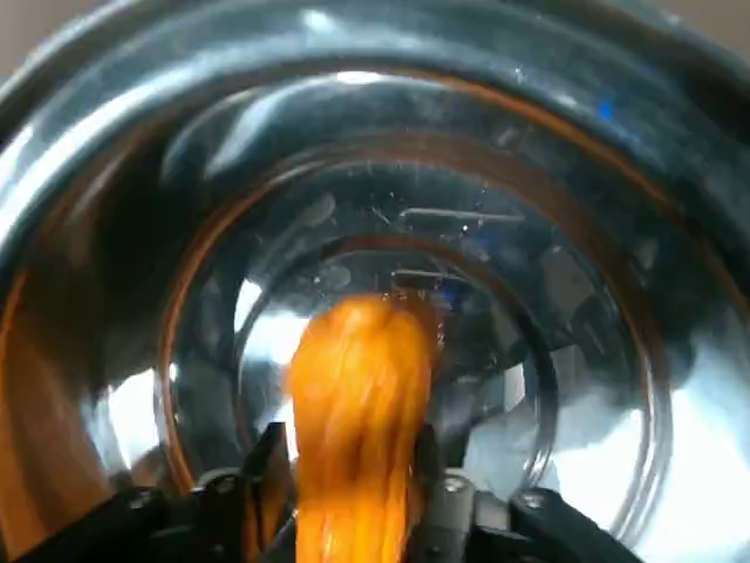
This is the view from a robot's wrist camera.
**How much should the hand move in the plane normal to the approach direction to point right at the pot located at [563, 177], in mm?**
Right: 80 mm; up: 92 mm.

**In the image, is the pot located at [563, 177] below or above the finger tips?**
Above.

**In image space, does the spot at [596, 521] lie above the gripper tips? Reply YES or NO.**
NO.

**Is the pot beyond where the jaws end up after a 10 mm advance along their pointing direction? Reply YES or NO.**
YES.

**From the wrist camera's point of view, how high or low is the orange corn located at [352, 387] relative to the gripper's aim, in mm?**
Up: 28 mm.

